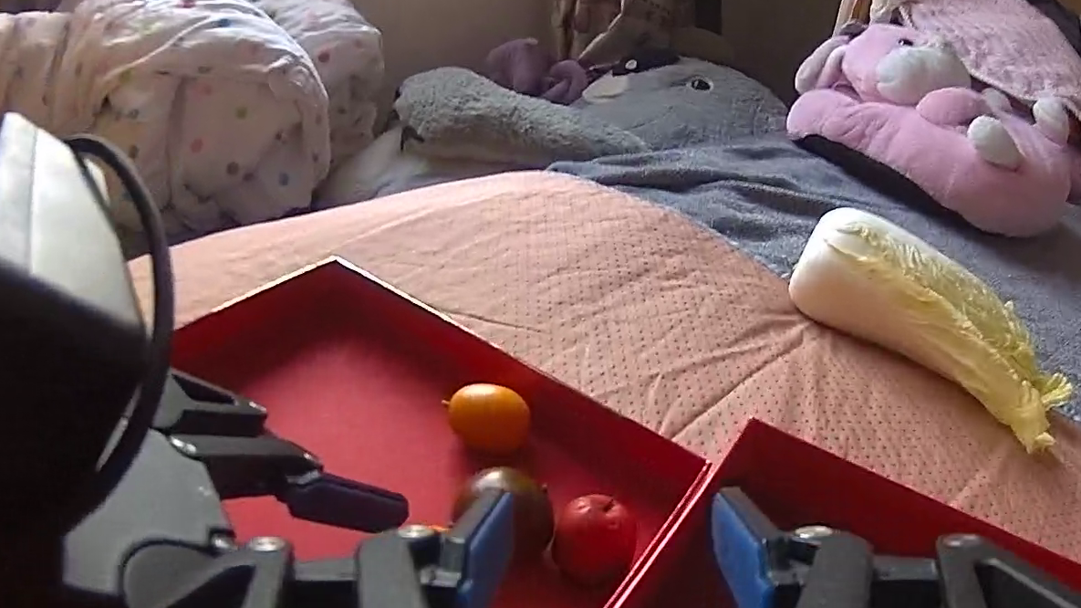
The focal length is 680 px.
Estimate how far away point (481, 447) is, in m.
0.303
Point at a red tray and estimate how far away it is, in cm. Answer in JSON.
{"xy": [351, 367], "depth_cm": 33.7}
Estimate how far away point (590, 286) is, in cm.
44.5
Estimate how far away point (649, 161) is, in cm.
73.2
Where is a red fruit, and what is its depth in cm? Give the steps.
Location: (594, 540)
Edges: (586, 584), (602, 495)
Span in pixels = sqrt((602 - 586)^2 + (584 - 495)^2) = 90 px
Physical span: about 3.6 cm
Depth = focal length * physical span / span in pixels = 680 * 3.6 / 90 = 27.2 cm
